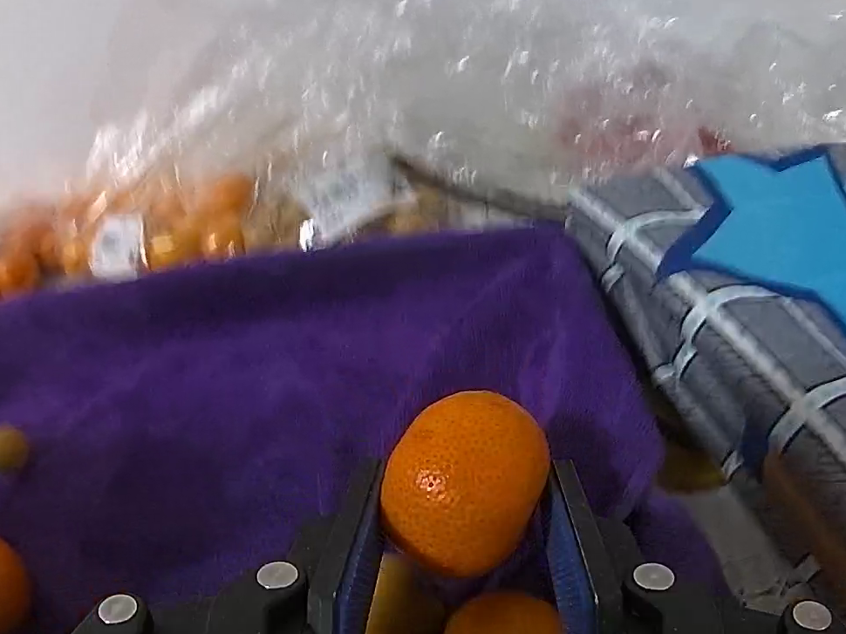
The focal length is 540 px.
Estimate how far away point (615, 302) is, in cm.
19.3
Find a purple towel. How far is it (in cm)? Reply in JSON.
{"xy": [195, 412], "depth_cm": 20.1}
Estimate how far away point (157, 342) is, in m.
0.230
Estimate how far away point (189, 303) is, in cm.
22.8
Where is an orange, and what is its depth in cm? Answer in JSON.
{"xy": [467, 470], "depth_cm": 10.1}
